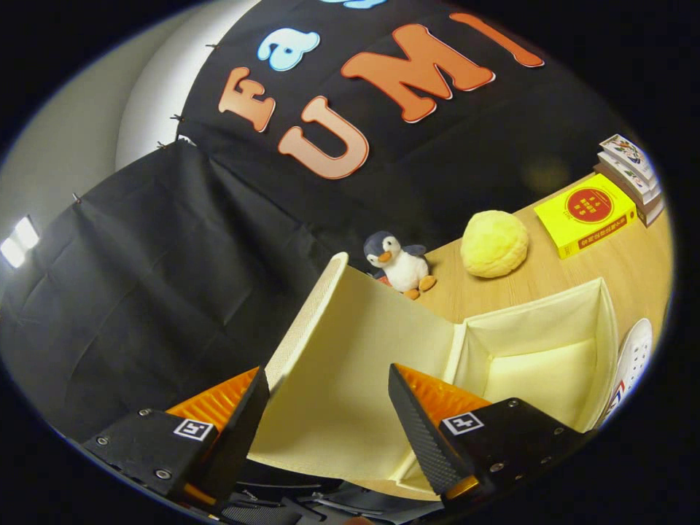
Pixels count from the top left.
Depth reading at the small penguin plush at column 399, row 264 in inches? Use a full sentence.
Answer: From where the picture was taken, the small penguin plush at column 399, row 264 is about 25.5 inches away.
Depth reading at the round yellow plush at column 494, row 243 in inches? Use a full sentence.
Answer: From where the picture was taken, the round yellow plush at column 494, row 243 is about 16.7 inches away.
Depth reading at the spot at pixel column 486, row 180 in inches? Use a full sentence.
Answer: From where the picture was taken, the spot at pixel column 486, row 180 is about 24.7 inches away.
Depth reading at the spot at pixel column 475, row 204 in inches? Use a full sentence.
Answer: From where the picture was taken, the spot at pixel column 475, row 204 is about 28.0 inches away.
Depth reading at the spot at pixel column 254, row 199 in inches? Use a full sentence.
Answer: From where the picture was taken, the spot at pixel column 254, row 199 is about 39.5 inches away.
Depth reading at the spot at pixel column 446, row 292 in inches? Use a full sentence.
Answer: From where the picture was taken, the spot at pixel column 446, row 292 is about 23.2 inches away.
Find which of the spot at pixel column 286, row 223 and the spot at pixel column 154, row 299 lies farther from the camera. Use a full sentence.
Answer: Measured from the camera, the farther of the spot at pixel column 286, row 223 and the spot at pixel column 154, row 299 is the spot at pixel column 286, row 223.
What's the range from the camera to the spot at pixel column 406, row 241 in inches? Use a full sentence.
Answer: The spot at pixel column 406, row 241 is at a depth of 38.0 inches.
